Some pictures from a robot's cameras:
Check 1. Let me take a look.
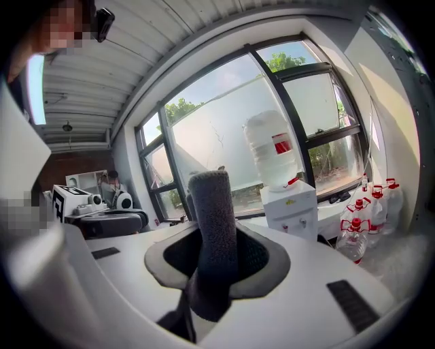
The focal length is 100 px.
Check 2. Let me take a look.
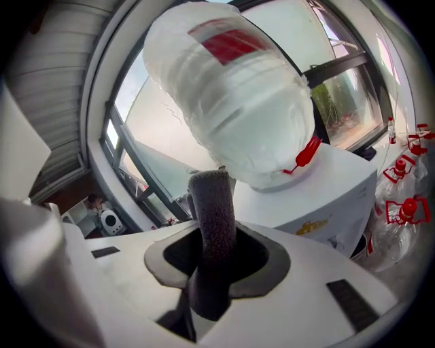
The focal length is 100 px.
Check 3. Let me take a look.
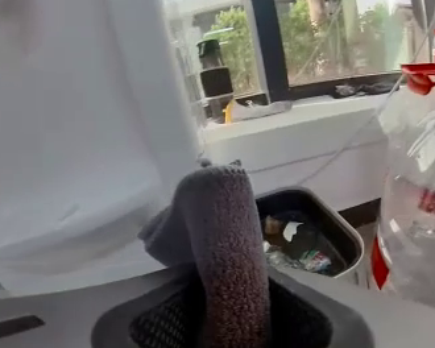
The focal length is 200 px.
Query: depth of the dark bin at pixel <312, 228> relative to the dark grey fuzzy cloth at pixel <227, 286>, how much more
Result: 33.3 cm
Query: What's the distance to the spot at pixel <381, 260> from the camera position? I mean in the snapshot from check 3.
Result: 21.8 cm
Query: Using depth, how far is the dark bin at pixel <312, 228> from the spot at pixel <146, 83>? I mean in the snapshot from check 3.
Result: 43.1 cm
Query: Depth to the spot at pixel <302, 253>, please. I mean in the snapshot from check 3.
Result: 36.6 cm
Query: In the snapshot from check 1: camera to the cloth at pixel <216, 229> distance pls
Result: 7.0 cm
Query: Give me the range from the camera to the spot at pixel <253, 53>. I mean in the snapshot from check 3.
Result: 60.1 cm
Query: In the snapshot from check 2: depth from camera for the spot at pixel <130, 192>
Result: 166.4 cm
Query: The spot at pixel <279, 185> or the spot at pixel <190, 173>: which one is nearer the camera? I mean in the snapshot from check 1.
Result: The spot at pixel <279, 185>
